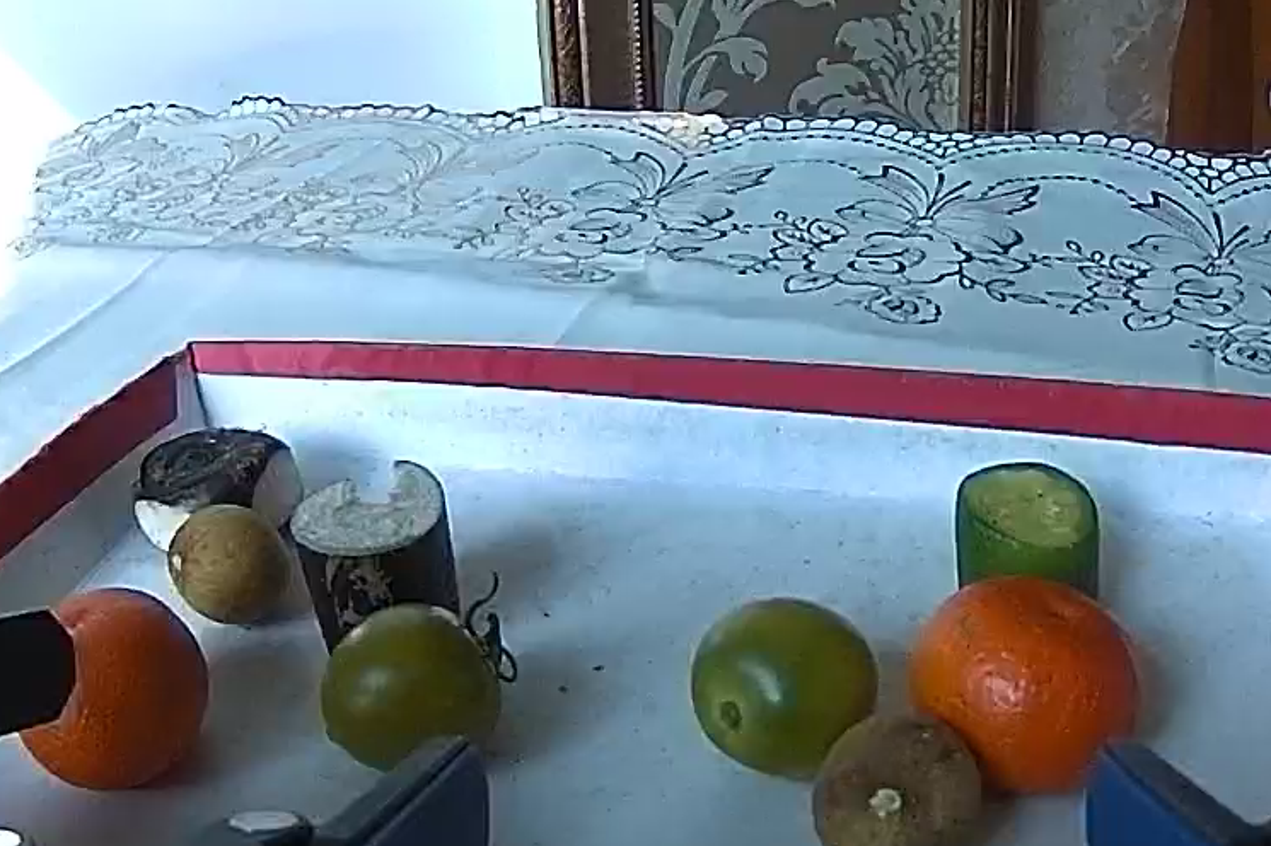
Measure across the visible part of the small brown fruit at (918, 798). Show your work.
Real size ≈ 2.8 cm
Edges: (811, 798), (981, 798)
Size in pixels = 981 − 811 = 170 px
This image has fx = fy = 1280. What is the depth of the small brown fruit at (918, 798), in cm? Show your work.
Distance from the camera = focal length × real size / size in pixels = 1280 × 2.8 / 170 = 21.1 cm
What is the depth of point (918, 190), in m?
0.532
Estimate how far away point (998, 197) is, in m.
0.522
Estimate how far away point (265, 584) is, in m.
0.273
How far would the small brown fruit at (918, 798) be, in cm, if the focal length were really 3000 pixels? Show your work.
Distance from the camera = focal length × real size / size in pixels = 3000 × 2.8 / 170 = 49.4 cm
